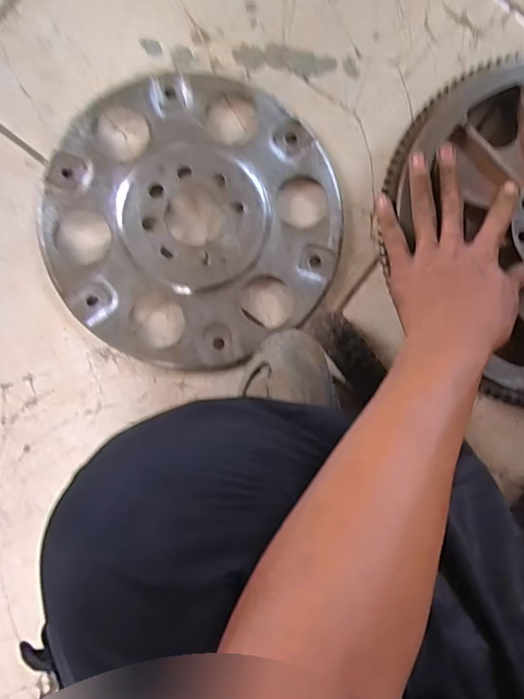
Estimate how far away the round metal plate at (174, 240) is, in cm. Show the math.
Edge pixels: (39, 221), (344, 221)
Real size ≈ 27.7 cm
Size in pixels = 344 - 39 = 305 px
Focal length ≈ 470 px
Depth = focal length * real size / size in pixels = 470 * 27.7 / 305 = 42.7 cm
